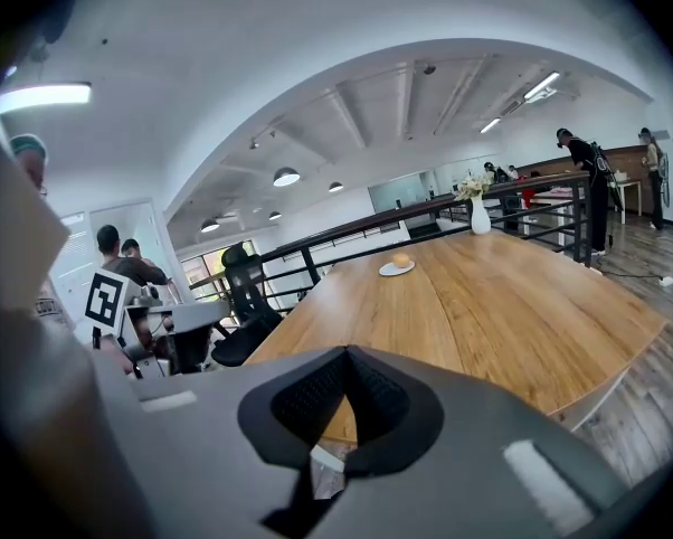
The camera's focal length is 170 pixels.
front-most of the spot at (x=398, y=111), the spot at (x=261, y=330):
The spot at (x=261, y=330).
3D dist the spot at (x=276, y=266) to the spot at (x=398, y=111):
681 centimeters.
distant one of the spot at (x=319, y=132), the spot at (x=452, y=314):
The spot at (x=319, y=132).
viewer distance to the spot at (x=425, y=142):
433 centimeters.
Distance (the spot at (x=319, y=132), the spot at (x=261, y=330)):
490 centimeters.
